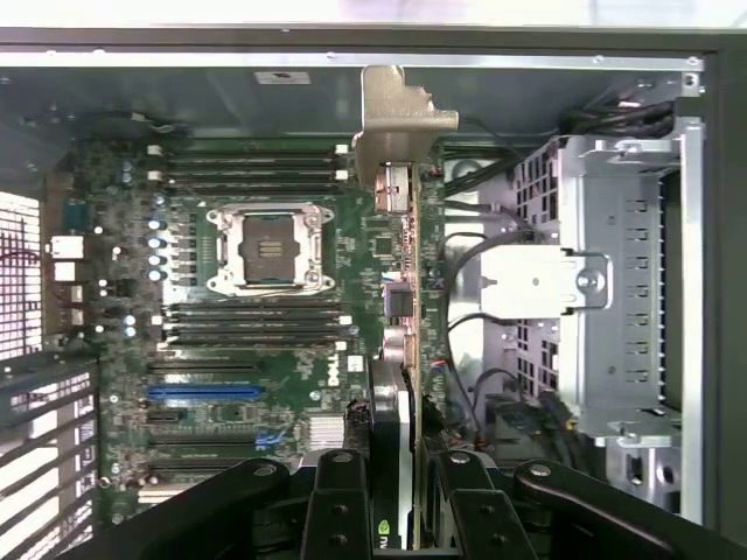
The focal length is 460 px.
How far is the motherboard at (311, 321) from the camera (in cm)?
37.4
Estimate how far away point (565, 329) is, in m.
0.306
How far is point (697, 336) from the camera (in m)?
0.237
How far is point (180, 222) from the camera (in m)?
0.373
